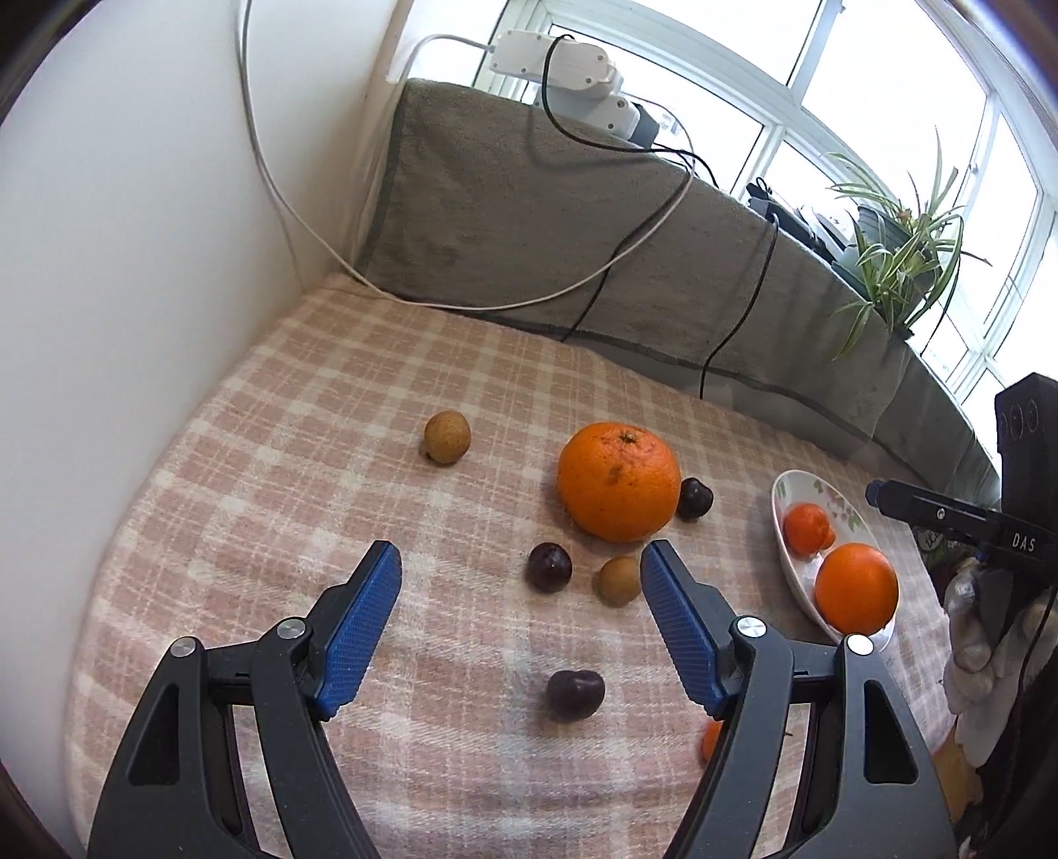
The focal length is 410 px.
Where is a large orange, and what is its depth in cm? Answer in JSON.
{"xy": [619, 480], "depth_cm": 20.3}
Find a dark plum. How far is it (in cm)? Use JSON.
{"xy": [549, 567], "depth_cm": 19.0}
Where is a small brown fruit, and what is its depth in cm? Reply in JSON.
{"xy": [620, 579], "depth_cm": 19.6}
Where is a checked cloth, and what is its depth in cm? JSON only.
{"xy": [331, 410], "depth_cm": 22.7}
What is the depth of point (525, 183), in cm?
28.8
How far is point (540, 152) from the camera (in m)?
0.27
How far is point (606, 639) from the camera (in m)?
0.18
